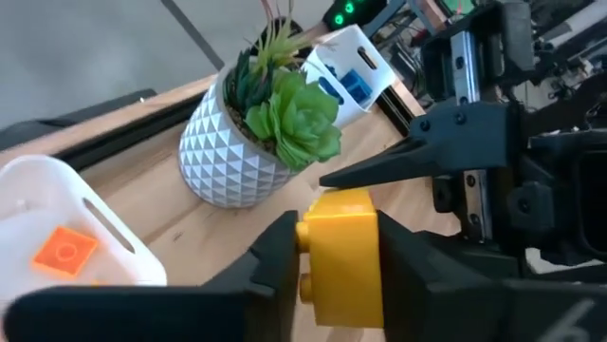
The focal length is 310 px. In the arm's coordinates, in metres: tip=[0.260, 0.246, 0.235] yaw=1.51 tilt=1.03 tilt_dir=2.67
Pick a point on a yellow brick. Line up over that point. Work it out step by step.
Yellow brick: at (343, 255)
Where the gripper would land: (167, 312)
Offset right in the picture ≈ -0.009 m (measured parallel to the ground, though from here the point appears right of the landing spot)
Offset up in the picture ≈ -0.016 m (measured parallel to the ground, though from here the point appears above the landing spot)
Picture right, in the arm's axes = (cos(yaw), sin(yaw)) = (cos(1.51), sin(1.51)) = (0.061, 0.998)
Picture up, in the arm's axes = (-sin(yaw), cos(yaw)) = (-0.998, 0.061)
Move = offset right × picture right + offset up × picture up = -0.009 × (0.061, 0.998) + (-0.016) × (-0.998, 0.061) = (0.015, -0.010) m
Goal = tip + move = (0.260, 0.246) + (0.015, -0.010) = (0.275, 0.236) m
Distance to move = √(0.015² + (-0.010)²) = 0.018 m
Lined up already (within 0.02 m)? 0.018 < 0.02, so yes
